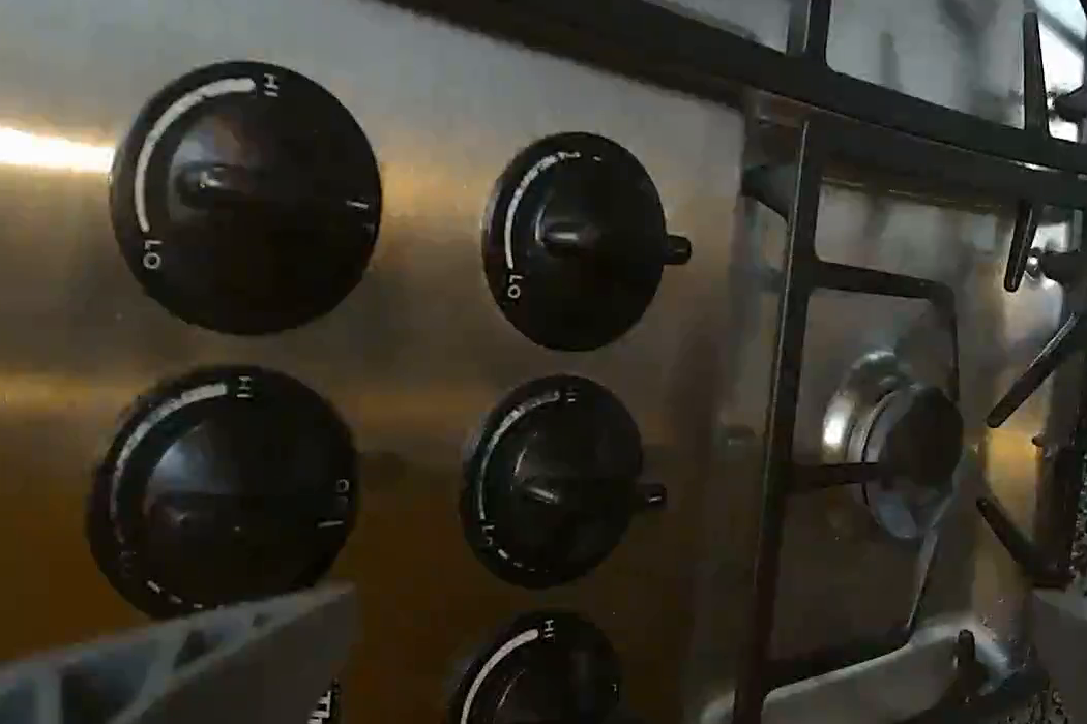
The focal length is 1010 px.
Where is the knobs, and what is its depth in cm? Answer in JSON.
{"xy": [556, 488], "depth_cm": 30.8}
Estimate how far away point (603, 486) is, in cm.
32.0
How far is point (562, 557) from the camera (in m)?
0.32
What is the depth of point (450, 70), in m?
0.28
